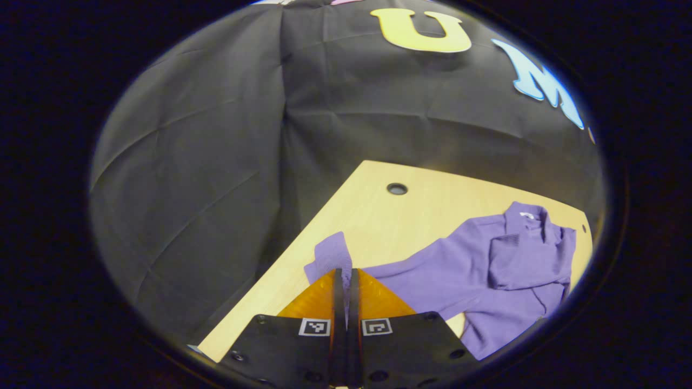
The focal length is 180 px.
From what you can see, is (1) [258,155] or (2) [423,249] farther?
(1) [258,155]

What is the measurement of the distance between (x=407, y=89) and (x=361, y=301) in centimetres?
60.0

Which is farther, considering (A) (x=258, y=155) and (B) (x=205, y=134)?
(A) (x=258, y=155)

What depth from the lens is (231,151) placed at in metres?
0.562

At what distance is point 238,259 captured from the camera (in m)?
0.628

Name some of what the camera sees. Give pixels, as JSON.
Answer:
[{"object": "garment", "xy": [486, 269]}]

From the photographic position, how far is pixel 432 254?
0.794 feet

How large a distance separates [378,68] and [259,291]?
750 mm

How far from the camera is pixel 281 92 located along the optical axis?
2.263 feet

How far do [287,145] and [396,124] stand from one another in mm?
579

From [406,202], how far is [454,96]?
39.5 centimetres

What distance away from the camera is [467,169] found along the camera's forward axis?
449 mm

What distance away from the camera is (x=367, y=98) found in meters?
0.511

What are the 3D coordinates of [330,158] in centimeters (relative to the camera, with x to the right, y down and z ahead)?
(-6.7, -19.8, 73.4)

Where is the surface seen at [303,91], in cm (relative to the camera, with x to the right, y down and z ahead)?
(-19.2, -54.9, 62.5)

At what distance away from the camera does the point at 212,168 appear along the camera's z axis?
0.495 meters

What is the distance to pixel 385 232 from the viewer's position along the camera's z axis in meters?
0.316

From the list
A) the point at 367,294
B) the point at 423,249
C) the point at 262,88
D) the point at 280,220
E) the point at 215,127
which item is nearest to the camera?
the point at 367,294
